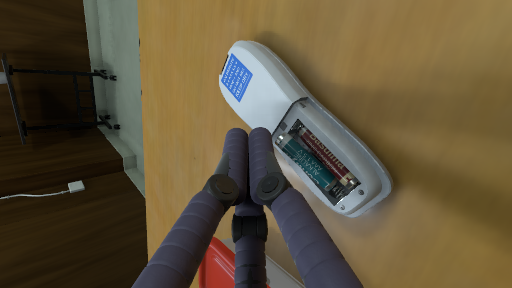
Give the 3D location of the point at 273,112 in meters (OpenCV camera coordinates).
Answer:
(0.011, -0.021, 0.145)

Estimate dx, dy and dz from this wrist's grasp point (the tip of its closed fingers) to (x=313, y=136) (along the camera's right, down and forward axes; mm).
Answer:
(38, -9, 3)

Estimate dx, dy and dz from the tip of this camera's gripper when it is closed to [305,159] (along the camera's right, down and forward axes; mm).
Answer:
(34, 5, 3)

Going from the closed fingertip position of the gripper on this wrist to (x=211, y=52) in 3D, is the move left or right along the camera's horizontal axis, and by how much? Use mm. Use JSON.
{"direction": "left", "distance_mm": 39}

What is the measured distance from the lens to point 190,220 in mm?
73

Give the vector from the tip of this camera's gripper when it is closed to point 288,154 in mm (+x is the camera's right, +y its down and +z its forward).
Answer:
(24, 2, 7)

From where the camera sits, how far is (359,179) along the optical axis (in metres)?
0.116

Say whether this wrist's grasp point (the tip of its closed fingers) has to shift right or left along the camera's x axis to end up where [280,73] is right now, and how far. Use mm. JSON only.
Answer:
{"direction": "right", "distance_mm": 20}

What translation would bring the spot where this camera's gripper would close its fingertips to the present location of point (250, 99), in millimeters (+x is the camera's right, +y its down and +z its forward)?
(0, -36, 29)

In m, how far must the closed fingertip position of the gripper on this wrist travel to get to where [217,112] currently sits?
0.109

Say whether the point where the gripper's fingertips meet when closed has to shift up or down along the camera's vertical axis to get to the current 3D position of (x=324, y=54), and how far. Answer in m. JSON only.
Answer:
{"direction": "up", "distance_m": 0.060}

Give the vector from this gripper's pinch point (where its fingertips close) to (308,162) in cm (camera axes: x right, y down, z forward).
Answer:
(3.5, 0.7, 0.2)

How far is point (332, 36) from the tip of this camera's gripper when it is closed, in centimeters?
8.5

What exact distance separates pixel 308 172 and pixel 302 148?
0.049ft

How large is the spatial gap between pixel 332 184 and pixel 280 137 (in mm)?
41

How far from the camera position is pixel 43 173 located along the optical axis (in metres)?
1.446

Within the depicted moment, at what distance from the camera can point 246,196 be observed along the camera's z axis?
10.6 cm

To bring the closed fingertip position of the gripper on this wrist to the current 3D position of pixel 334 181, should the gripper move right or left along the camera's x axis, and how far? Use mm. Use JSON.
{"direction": "right", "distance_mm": 50}

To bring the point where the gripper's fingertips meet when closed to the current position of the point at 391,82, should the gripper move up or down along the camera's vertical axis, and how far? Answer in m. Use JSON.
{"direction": "up", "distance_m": 0.036}
